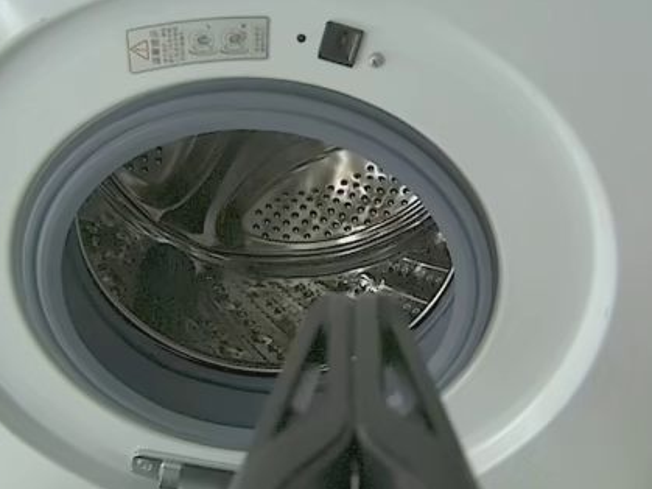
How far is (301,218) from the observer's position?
977 mm

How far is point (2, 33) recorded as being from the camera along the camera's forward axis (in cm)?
41.9

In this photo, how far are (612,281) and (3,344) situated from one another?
1.465 ft

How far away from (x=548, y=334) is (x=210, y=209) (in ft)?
1.710

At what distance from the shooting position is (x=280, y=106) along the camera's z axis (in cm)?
46.6

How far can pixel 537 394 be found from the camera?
0.606m

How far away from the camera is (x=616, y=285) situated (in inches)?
20.54

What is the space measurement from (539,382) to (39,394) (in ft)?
1.308

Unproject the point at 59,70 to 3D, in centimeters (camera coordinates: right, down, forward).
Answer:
(-15.4, -9.9, 44.9)

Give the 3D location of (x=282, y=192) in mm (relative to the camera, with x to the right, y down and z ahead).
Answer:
(-56, -64, 955)

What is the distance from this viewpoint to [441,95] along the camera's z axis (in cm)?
45.9

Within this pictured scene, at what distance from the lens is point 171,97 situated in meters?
0.463

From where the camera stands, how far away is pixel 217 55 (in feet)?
1.464

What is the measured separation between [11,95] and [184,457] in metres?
0.348

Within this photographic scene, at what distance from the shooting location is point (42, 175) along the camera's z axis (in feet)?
1.610

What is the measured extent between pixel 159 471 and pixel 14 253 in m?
0.248

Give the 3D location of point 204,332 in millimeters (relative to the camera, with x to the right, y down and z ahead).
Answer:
(-137, 98, 853)

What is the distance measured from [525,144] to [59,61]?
27.9cm
